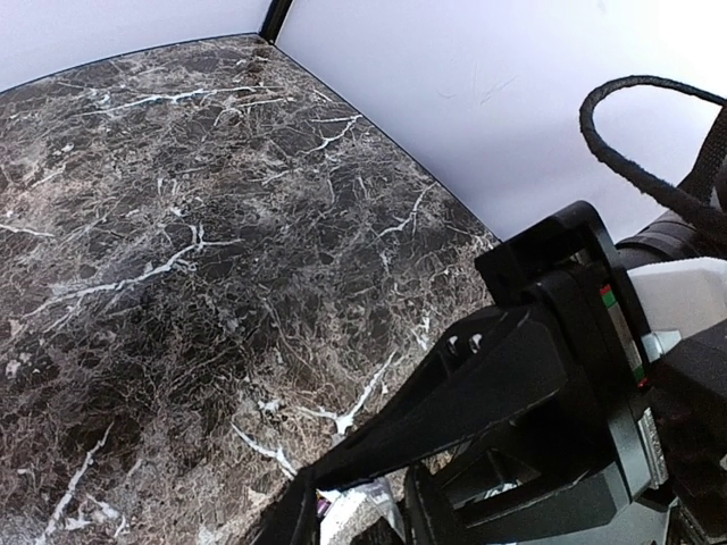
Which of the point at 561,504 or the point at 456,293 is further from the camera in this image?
the point at 456,293

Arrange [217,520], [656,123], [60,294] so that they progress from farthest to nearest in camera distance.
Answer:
1. [656,123]
2. [60,294]
3. [217,520]

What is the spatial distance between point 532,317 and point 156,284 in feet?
1.063

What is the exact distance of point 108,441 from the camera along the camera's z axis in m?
0.235

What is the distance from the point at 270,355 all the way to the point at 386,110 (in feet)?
1.753

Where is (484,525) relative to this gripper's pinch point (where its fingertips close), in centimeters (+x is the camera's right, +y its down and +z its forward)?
(3.2, 1.2, -0.9)

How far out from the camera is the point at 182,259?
0.348m

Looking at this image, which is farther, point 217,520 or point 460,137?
point 460,137

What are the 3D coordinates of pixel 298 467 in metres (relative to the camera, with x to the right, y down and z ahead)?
(-0.046, 0.159, 0.293)

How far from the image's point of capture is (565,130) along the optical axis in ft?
1.711

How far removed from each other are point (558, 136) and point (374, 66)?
1.161 feet

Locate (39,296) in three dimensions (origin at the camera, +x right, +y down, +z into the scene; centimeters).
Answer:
(-27.3, 2.0, 26.1)

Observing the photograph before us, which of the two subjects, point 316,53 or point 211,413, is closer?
point 211,413

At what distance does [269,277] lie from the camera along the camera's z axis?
38.1cm

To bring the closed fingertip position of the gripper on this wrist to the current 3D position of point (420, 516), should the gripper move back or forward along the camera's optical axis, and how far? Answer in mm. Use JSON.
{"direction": "back", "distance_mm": 24}

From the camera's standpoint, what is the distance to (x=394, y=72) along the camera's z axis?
639 mm

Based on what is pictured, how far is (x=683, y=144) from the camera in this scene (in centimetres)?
41.2

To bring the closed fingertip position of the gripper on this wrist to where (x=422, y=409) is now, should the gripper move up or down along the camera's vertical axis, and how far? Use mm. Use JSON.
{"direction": "up", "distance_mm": 21}

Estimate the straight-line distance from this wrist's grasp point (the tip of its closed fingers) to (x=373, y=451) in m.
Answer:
0.009

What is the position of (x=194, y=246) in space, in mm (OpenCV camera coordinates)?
(-156, -27, 361)

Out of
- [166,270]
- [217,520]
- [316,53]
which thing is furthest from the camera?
[316,53]

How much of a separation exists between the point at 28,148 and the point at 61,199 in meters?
0.100

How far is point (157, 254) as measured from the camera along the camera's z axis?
1.107ft

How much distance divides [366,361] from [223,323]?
143 millimetres

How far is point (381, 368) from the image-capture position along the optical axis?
0.380 m

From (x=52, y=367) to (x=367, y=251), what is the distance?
35.3 centimetres

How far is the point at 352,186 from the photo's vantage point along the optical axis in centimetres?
51.6
